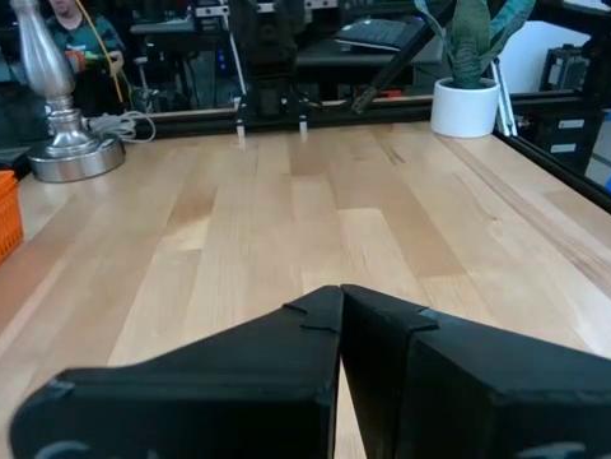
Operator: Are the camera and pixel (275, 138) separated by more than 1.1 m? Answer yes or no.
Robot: no
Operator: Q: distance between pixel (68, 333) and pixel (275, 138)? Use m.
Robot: about 0.474 m
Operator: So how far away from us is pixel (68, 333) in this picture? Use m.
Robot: about 0.308 m
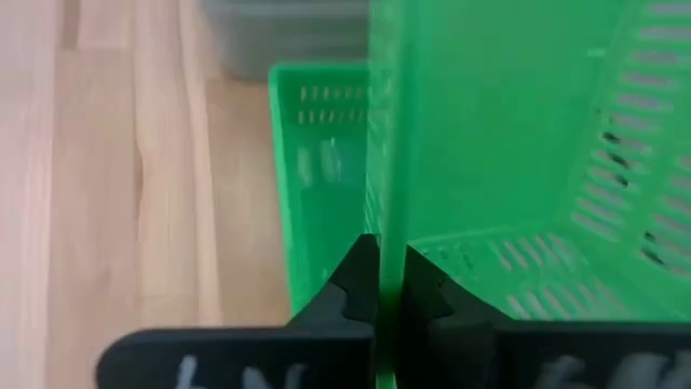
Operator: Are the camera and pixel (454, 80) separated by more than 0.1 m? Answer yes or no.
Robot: yes
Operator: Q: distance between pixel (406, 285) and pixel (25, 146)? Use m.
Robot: about 0.269 m
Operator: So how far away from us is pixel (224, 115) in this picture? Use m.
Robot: about 0.250 m
